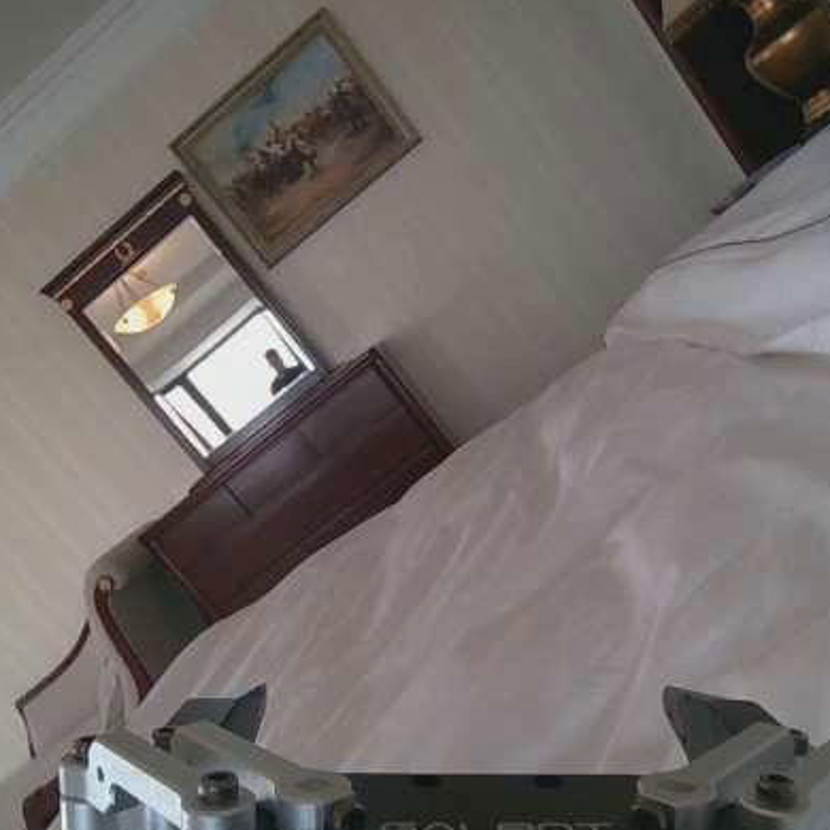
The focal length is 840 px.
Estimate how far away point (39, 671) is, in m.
3.80
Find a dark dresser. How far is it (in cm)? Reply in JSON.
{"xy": [354, 441], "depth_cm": 306.7}
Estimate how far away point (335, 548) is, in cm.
152.2
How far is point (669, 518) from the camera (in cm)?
64.7
